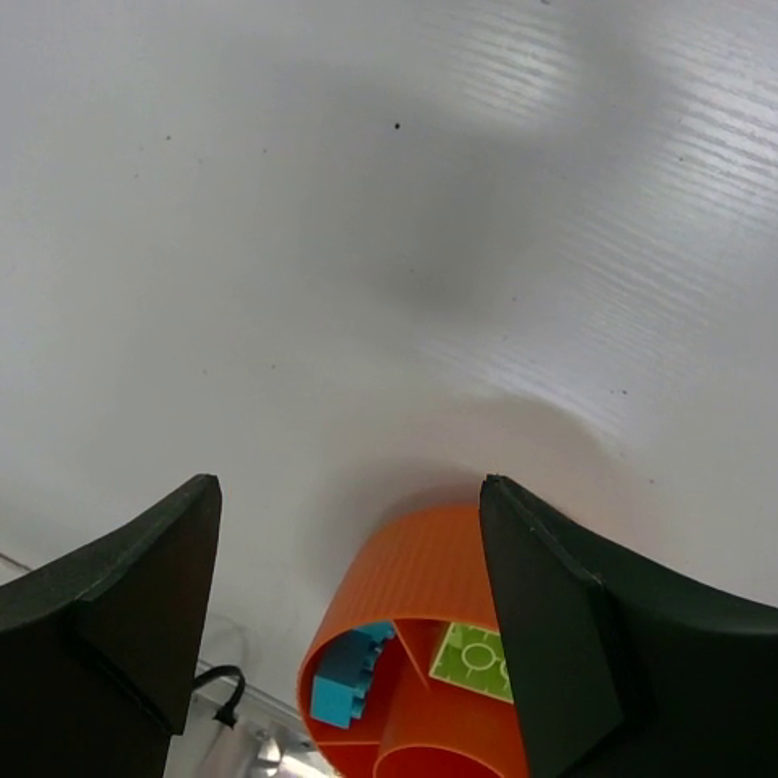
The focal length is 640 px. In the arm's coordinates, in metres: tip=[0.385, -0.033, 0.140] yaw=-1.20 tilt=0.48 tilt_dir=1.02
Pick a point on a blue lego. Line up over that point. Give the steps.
Blue lego: at (342, 679)
Going straight down, the gripper lands at: (456, 289)
Error right in the image ≈ -0.027 m
Error up in the image ≈ -0.161 m
Image right, in the arm's axes = (cos(yaw), sin(yaw)) = (cos(-1.20), sin(-1.20)) = (0.362, -0.932)
Image up, in the arm's axes = (-sin(yaw), cos(yaw)) = (0.932, 0.362)
Move = error right × image right + error up × image up = -0.027 × (0.362, -0.932) + (-0.161) × (0.932, 0.362) = (-0.160, -0.033) m
Target = tip + move = (0.385, -0.033) + (-0.160, -0.033) = (0.225, -0.066) m
Length of the move = √((-0.160)² + (-0.033)²) = 0.163 m
Lined up to begin with (within 0.02 m)? 0.163 ≥ 0.02, so no
